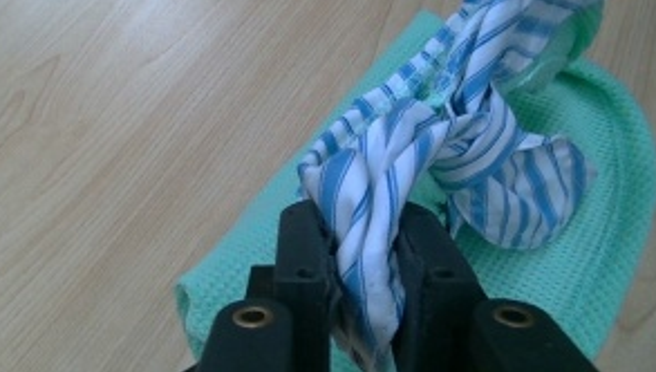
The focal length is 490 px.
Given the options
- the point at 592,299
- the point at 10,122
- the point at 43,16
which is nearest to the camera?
the point at 592,299

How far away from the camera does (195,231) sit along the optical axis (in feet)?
0.632

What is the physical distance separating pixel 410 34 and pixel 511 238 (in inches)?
4.53

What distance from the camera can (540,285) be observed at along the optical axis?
0.166 metres

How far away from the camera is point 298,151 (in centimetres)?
20.2

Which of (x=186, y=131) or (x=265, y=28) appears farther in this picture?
(x=265, y=28)

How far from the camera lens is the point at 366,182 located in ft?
0.280

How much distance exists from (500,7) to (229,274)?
0.095m

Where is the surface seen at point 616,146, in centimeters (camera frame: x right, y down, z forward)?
(10.7, -1.4, 18.7)

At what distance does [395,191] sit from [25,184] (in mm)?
195

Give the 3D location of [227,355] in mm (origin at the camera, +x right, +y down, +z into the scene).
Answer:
(-13, 21, 60)

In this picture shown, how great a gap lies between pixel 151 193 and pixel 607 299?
17.6 cm

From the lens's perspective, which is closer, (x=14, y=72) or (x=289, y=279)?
(x=289, y=279)

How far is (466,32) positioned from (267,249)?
0.081 m

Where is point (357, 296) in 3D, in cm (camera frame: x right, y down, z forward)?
(0.5, 1.9, 8.2)

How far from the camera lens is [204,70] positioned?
0.231m

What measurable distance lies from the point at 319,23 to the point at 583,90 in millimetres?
119

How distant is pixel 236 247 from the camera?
144mm

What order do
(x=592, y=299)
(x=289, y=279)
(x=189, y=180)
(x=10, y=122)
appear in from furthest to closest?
(x=10, y=122)
(x=189, y=180)
(x=592, y=299)
(x=289, y=279)

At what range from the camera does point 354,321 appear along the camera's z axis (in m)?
0.083

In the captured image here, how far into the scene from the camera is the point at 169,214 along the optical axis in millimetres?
198

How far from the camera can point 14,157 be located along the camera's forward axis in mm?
220

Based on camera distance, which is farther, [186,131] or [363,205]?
[186,131]
